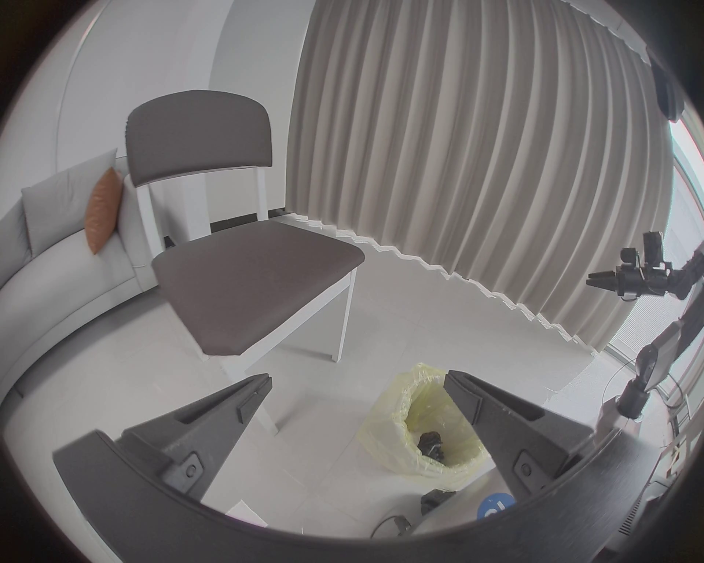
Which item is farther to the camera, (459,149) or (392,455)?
(459,149)

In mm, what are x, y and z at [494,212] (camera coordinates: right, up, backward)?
(969, 479, -1063)

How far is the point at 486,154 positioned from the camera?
36.12 inches

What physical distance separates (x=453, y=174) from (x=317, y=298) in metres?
1.325

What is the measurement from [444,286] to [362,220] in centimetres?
89.1

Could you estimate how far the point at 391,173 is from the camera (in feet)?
4.407

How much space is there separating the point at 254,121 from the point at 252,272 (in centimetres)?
44.1

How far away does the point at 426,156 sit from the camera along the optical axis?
3.717ft

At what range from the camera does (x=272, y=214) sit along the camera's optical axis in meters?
1.948

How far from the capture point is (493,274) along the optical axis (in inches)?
48.20

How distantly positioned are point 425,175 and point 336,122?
0.911m

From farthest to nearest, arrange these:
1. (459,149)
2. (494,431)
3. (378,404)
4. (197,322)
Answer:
1. (459,149)
2. (378,404)
3. (197,322)
4. (494,431)

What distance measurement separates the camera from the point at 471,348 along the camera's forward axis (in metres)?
0.814

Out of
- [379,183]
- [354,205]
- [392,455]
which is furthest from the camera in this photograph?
[354,205]

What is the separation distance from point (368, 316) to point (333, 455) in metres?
0.611

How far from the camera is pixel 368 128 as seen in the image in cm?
128.8

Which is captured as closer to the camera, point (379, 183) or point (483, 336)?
point (483, 336)

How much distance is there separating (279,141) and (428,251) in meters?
1.795

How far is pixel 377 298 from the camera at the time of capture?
1.042 meters

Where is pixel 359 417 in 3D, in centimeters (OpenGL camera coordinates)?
(2.2, -42.2, -51.7)

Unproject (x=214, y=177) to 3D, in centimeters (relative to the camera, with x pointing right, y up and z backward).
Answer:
(-115.5, 88.1, -123.9)

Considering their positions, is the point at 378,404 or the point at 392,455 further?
the point at 378,404

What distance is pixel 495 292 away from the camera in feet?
4.113
